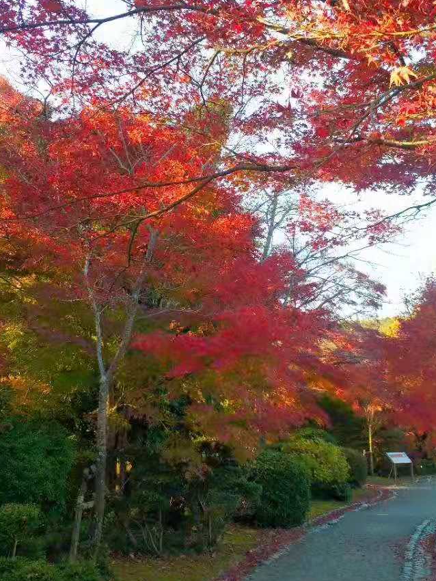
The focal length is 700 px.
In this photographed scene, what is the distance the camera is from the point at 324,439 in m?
25.7

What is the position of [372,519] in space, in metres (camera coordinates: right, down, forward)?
(3.94, 5.76, 18.16)

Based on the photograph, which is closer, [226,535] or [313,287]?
[226,535]

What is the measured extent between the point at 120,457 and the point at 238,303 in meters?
3.45

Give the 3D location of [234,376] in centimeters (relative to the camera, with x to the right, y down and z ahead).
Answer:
(26, 132, 1096)

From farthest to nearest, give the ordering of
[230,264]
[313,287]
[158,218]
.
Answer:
[313,287], [230,264], [158,218]

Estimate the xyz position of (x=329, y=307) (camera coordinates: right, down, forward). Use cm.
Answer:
(313, 48, 1949)

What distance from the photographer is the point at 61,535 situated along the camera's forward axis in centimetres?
1008

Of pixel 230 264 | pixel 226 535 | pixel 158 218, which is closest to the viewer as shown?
pixel 158 218

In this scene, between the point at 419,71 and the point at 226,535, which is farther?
the point at 226,535

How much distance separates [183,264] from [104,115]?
2.49m

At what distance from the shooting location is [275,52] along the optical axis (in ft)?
19.6

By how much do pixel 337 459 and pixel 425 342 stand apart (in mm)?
9235

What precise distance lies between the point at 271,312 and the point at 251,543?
5.06m

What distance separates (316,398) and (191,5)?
19.8 meters

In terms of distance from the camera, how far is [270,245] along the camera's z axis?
19.0m

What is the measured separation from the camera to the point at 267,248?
62.1ft

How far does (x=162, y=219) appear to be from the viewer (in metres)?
9.54

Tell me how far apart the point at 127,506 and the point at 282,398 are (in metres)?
4.67

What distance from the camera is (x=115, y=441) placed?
1197 centimetres

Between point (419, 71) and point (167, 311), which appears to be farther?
point (167, 311)

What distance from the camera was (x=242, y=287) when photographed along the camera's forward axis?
428 inches

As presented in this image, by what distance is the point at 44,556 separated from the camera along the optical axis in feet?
30.1
